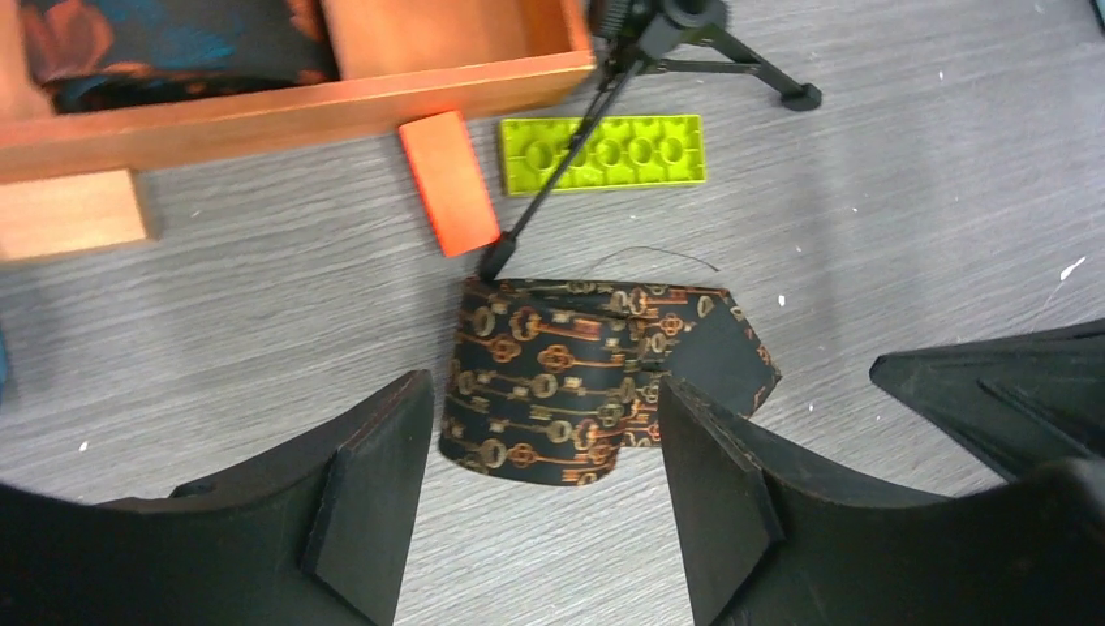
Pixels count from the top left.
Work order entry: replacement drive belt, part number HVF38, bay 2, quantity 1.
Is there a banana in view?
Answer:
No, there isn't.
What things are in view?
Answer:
Folded key-patterned fabric, green studded piece, orange-red block, wooden block, orange tray, black tripod-like stand, black gripper fingers.
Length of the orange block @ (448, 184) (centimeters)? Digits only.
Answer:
5.5
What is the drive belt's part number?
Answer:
The drive belt's part number is HVF38.
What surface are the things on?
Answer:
A grey, wood-grain surface.
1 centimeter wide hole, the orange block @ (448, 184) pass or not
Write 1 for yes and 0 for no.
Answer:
0
